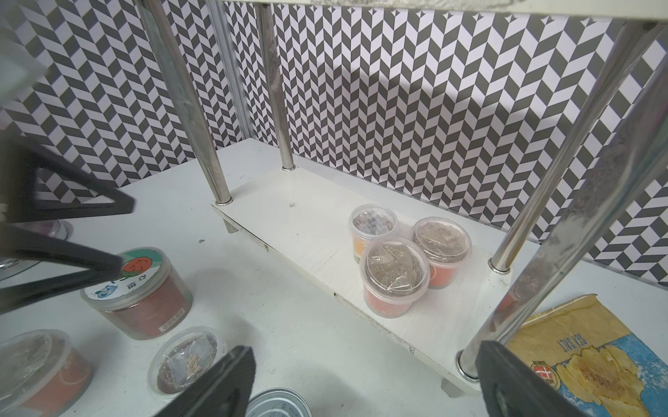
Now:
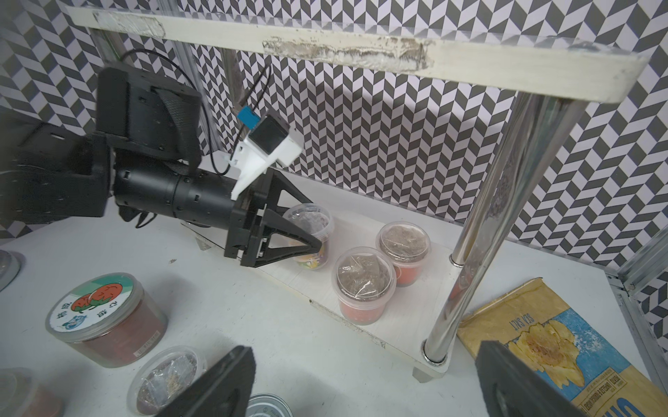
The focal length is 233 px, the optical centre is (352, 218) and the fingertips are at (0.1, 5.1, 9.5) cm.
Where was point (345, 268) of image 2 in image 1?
[374, 258]
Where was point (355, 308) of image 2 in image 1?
[385, 301]
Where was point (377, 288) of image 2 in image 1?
[410, 282]
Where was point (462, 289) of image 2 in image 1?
[518, 299]
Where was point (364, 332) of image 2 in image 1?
[391, 334]
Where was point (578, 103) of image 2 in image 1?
out of view
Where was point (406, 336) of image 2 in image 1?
[438, 343]
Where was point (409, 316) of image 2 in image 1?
[442, 321]
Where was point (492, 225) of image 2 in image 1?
[579, 222]
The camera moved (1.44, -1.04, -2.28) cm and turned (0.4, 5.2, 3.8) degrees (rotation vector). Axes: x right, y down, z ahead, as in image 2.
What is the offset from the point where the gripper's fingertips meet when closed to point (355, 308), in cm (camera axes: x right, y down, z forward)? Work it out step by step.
Match in image 1: (385, 301)
Lens distortion: small
With the camera's turn undone = (385, 301) rotated by (-0.4, -5.2, -3.8) degrees = (369, 300)
Disparity in x = 369 - 355 = 14 px
Pixels from centre = 369 - 352 = 17 px
Depth = (focal length · move right - pixels from centre · move ahead) / disparity = (233 · 1.44 - 17 · (-2.28)) / 14 = (335.52 - (-38.76)) / 14 = 374.28 / 14 = 26.7 cm
Right of the camera ≈ 0.4 cm
Down from the camera ≈ 9.7 cm
From the fingertips = (right, down, depth) - fingertips = (0.4, 9.7, 26.7) - (0.1, 5.1, 9.5) = (0.3, 4.6, 17.2) cm
Would the fingertips close on that exact spot? no
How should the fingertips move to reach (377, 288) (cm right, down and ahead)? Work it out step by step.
Match in image 1: (410, 282)
Lens distortion: small
With the camera's turn undone = (410, 282) rotated by (-0.4, -5.2, -3.8) degrees = (392, 279)
Disparity in x = 392 - 377 = 15 px
Pixels from centre = 392 - 352 = 40 px
Depth = (focal length · move right - pixels from centre · move ahead) / disparity = (233 · 1.44 - 40 · (-2.28)) / 15 = (335.52 - (-91.2)) / 15 = 426.72 / 15 = 28.4 cm
Right of the camera ≈ 3.1 cm
Down from the camera ≈ 8.0 cm
From the fingertips = (right, down, depth) - fingertips = (3.1, 8.0, 28.4) - (0.1, 5.1, 9.5) = (3.0, 2.9, 18.9) cm
Would the fingertips close on that exact spot? no
